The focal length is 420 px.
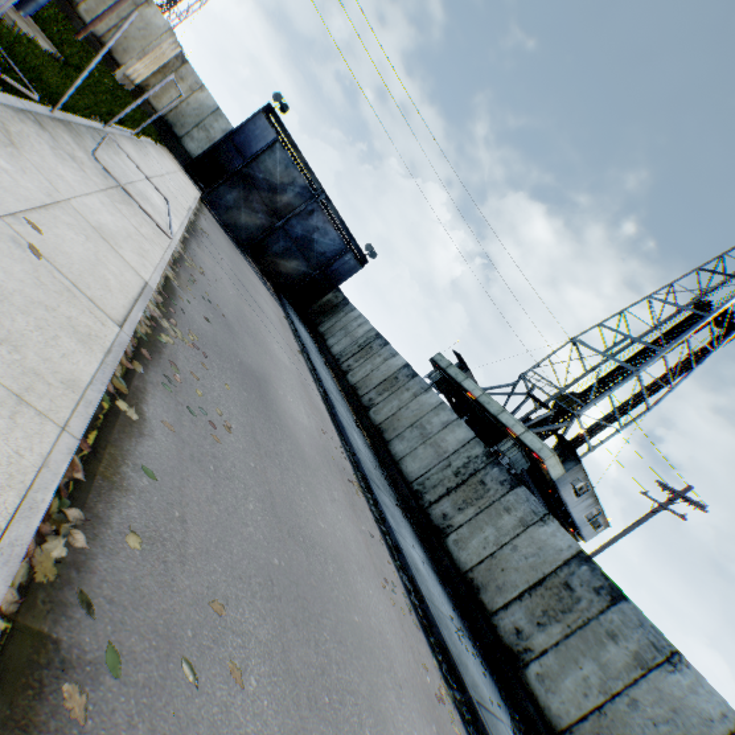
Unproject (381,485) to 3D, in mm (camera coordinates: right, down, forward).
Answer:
(392, 3610, 13031)

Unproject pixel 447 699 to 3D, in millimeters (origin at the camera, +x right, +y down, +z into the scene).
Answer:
(1202, 5072, 6626)

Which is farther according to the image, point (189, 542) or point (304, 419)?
point (304, 419)

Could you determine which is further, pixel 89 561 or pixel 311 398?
pixel 311 398

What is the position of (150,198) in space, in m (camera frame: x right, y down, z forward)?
(-5.15, -3.98, 9.67)

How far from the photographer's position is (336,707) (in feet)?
12.5

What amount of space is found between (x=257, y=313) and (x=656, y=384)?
29564 mm

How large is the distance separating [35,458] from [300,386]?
34.6ft

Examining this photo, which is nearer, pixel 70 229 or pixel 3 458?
pixel 3 458

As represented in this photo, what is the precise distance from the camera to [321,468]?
8776 millimetres

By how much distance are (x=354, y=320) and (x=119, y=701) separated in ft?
80.2

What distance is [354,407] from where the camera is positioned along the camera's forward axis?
19642 mm

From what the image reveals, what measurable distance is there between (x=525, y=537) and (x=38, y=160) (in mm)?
12819

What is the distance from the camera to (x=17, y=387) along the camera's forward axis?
8.22 feet

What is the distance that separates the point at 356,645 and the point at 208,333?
5.46 meters

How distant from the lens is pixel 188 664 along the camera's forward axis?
265 cm

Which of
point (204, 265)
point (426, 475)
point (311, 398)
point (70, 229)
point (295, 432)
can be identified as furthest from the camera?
point (426, 475)

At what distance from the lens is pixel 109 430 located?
338cm

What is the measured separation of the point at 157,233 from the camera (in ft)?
27.0

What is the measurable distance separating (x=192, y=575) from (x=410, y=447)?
43.8 ft

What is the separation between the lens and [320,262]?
2795cm

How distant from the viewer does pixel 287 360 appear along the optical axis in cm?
1383

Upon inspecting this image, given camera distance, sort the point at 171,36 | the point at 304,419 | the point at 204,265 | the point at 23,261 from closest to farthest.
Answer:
the point at 23,261 < the point at 304,419 < the point at 204,265 < the point at 171,36
